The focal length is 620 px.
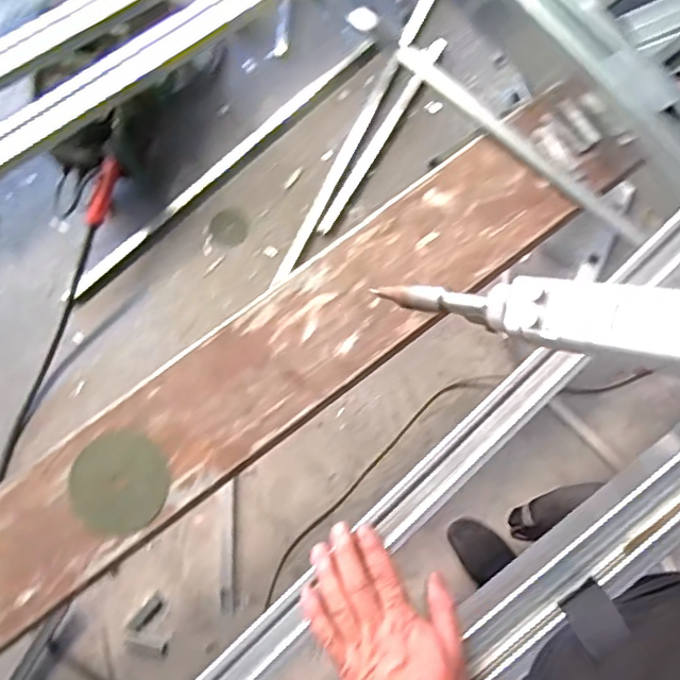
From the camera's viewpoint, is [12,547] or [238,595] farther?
[238,595]

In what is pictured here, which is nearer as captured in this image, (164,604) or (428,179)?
(428,179)

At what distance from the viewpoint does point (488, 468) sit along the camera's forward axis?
1.31 meters

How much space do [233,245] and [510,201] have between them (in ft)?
2.85

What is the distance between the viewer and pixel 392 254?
0.74m

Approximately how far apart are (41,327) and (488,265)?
1.13m

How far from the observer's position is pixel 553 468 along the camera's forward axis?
4.236 feet

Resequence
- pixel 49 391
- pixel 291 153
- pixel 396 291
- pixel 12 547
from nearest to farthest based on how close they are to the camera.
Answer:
pixel 396 291 < pixel 12 547 < pixel 49 391 < pixel 291 153

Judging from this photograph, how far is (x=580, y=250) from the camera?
140.2 cm

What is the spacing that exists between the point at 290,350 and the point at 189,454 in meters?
0.16

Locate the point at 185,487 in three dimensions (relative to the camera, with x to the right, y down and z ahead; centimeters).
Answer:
(-17.0, 16.1, 68.0)

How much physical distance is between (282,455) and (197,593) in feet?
1.05

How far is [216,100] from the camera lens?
153.5 centimetres

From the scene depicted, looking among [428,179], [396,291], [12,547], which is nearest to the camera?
[396,291]

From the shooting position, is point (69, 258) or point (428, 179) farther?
point (69, 258)

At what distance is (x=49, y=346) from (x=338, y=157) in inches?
31.76

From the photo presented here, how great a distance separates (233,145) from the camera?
5.233ft

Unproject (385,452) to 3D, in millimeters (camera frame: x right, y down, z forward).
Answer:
(98, 244, 1349)

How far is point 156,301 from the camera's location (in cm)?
142.6

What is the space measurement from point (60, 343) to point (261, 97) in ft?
2.60

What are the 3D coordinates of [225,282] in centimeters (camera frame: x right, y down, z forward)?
(-26.1, -13.2, 141.6)

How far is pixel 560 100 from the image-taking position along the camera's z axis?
77.4cm

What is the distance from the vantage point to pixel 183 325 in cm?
141.9
